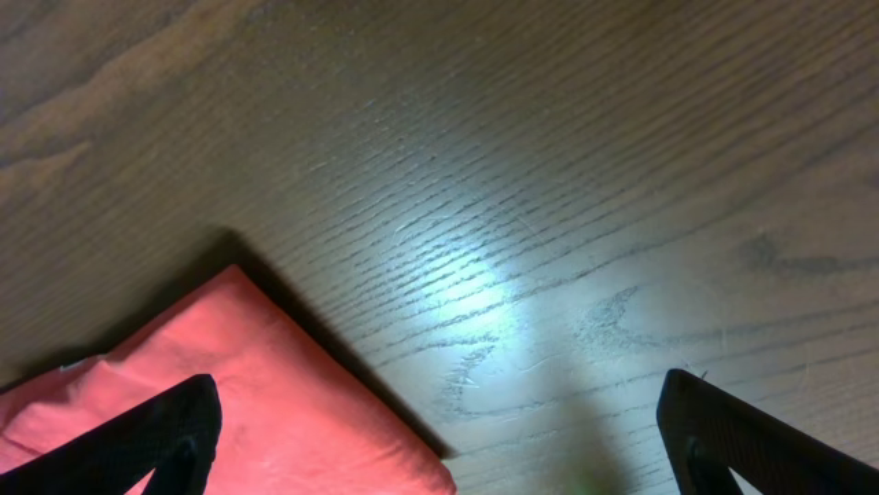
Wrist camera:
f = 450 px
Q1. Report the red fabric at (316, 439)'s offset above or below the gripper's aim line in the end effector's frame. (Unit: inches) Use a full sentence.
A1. The up/down offset of the red fabric at (316, 439) from the tool axis, in the gripper's frame, is 5 inches down.

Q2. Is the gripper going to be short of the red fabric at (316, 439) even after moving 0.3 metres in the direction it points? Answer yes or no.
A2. No

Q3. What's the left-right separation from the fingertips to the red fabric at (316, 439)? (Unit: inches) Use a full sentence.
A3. The lateral offset of the red fabric at (316, 439) from the gripper fingertips is 3 inches left.

